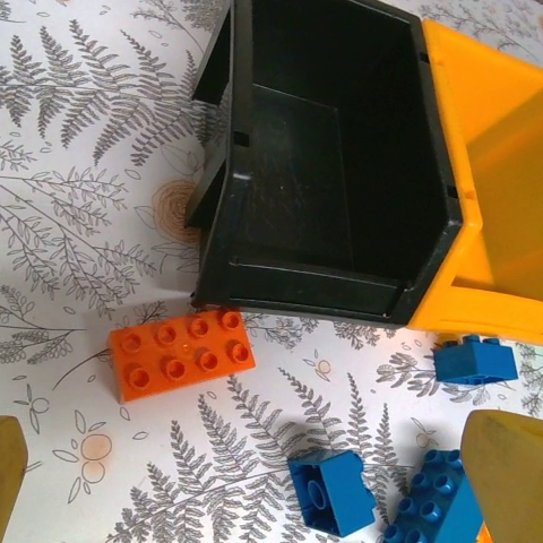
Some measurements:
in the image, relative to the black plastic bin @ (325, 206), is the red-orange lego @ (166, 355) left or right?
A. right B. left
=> B. left
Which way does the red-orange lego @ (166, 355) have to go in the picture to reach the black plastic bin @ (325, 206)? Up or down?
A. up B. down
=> A. up
